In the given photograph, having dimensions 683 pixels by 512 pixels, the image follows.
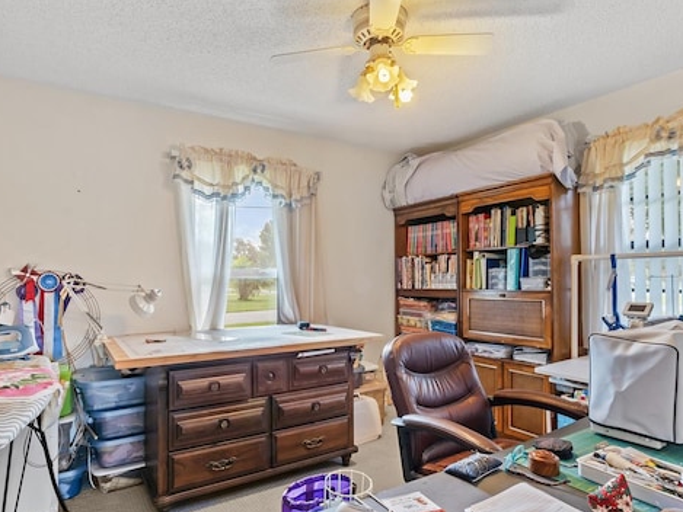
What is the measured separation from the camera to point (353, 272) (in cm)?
382

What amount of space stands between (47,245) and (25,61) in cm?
104

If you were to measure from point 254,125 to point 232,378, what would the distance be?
1.96 m

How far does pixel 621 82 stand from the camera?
2734 millimetres

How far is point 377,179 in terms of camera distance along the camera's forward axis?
4.03 metres

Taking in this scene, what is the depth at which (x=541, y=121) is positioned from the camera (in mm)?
2984

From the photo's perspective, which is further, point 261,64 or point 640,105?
point 640,105

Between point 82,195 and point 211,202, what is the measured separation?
2.73 feet

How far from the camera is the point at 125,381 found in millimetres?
2410

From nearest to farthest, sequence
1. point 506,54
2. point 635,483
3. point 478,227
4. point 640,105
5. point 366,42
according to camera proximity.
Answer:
1. point 635,483
2. point 366,42
3. point 506,54
4. point 640,105
5. point 478,227

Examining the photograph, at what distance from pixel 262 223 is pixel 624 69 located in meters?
2.50

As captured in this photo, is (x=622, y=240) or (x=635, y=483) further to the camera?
(x=622, y=240)

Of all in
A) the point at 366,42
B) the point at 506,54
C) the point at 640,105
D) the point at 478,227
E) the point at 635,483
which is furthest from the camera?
the point at 478,227

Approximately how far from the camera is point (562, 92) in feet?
9.33

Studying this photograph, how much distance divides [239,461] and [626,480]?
5.94 ft

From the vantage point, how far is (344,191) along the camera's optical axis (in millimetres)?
3791

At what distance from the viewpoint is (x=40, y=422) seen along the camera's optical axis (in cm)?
191

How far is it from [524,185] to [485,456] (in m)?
2.27

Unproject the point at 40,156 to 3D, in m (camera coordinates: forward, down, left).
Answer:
(2.46, -0.61, 1.86)

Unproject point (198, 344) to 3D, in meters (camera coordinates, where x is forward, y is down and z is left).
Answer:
(2.41, 0.51, 0.83)

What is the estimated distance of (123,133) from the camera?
275cm

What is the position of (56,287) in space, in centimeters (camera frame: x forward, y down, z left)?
(246, 19, 174)

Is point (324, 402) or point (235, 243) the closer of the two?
point (324, 402)
